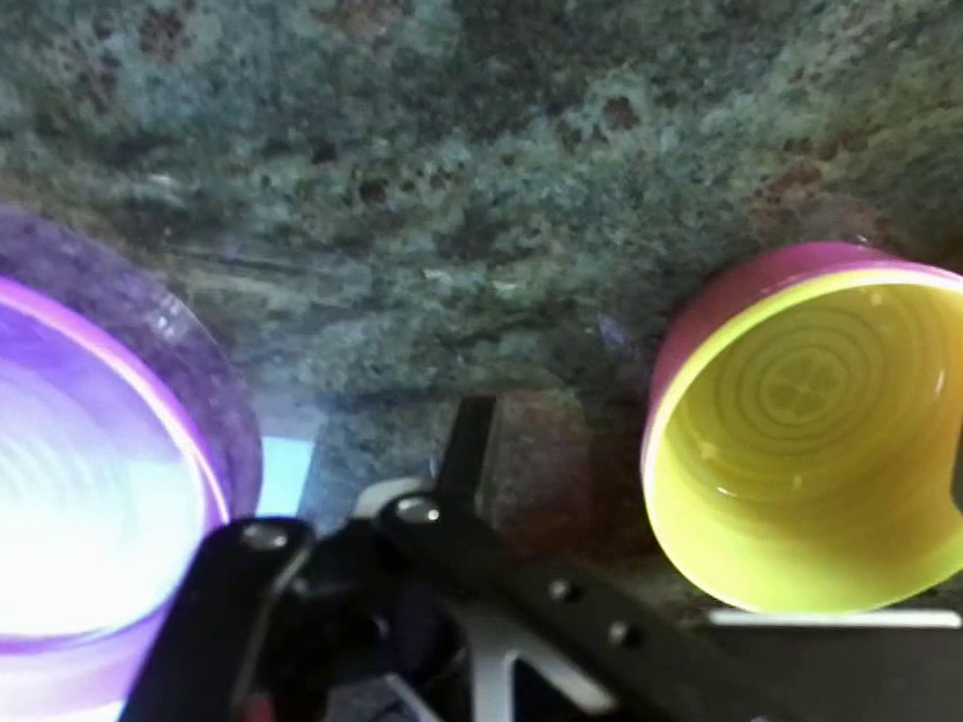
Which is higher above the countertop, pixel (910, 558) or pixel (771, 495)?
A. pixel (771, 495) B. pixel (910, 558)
B. pixel (910, 558)
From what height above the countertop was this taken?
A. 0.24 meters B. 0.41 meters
A. 0.24 meters
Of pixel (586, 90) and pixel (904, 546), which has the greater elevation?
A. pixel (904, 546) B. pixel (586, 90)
A. pixel (904, 546)
